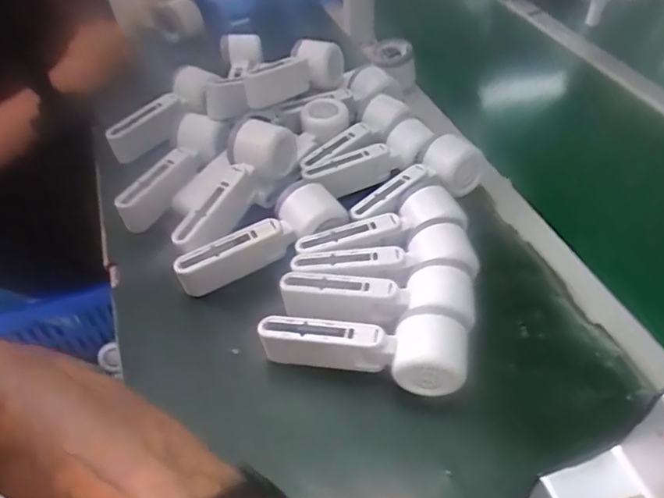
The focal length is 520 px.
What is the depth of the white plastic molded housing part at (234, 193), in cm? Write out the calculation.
Edges: (172, 243), (288, 129)
Real size ≈ 16.3 cm
Size in pixels = √((288 - 172)² + (243 - 129)²) = 163 px
Distance = focal length × real size / size in pixels = 520 × 16.3 / 163 = 52.0 cm
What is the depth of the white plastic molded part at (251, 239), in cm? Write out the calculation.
Edges: (180, 284), (336, 199)
Real size ≈ 16.7 cm
Size in pixels = √((336 - 180)² + (284 - 199)²) = 178 px
Distance = focal length × real size / size in pixels = 520 × 16.7 / 178 = 48.8 cm
